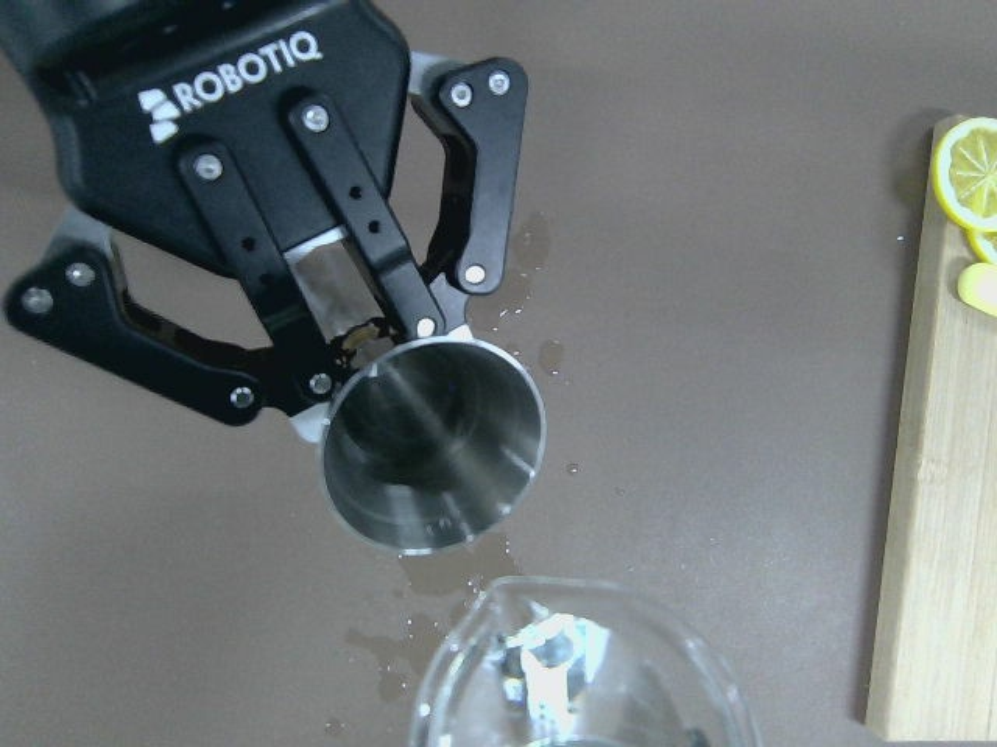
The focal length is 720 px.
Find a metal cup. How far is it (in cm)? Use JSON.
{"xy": [433, 434], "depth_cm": 17.4}
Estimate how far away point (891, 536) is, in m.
0.38
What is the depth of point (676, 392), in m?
0.36
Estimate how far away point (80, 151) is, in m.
0.15
